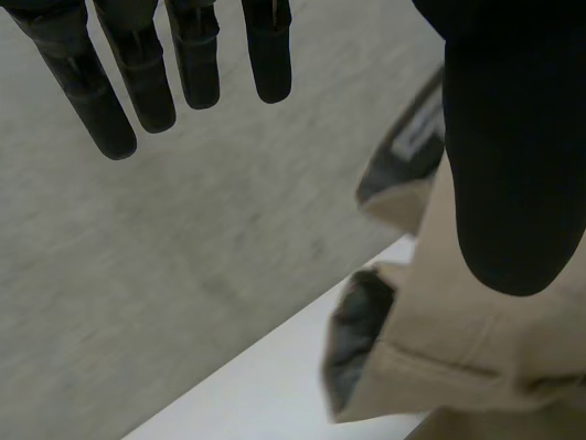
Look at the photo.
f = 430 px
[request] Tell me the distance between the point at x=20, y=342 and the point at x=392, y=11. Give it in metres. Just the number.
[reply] 0.831
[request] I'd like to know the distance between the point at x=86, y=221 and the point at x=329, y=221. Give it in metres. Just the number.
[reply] 0.384
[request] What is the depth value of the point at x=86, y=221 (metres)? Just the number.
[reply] 0.572
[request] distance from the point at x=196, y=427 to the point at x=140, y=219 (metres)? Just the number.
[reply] 0.286
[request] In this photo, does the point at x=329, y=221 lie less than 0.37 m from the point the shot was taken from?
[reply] No
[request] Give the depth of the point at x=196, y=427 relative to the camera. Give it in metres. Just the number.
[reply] 0.508
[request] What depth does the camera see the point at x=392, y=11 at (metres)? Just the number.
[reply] 0.843
